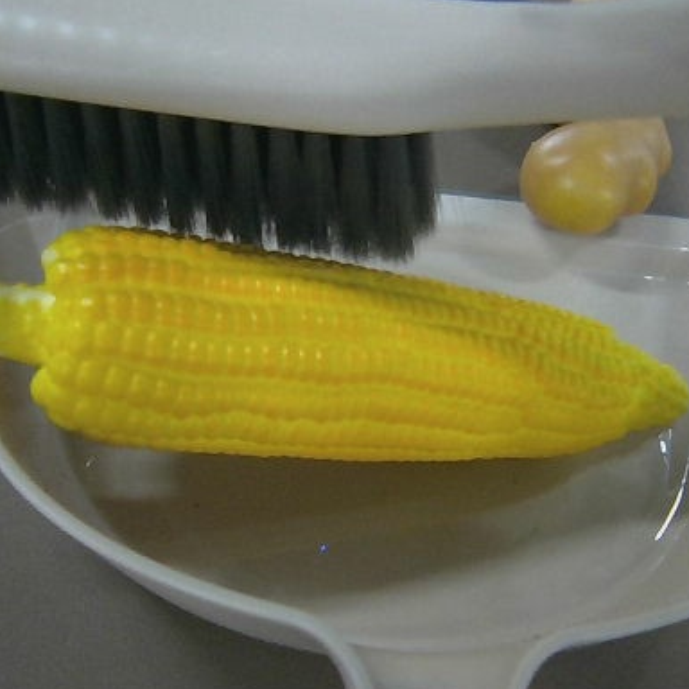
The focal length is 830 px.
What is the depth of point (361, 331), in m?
0.189
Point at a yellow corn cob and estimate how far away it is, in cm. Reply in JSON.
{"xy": [169, 343], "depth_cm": 17.3}
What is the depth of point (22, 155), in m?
0.168
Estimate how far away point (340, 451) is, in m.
0.199
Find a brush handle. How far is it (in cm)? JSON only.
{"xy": [521, 51], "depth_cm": 15.9}
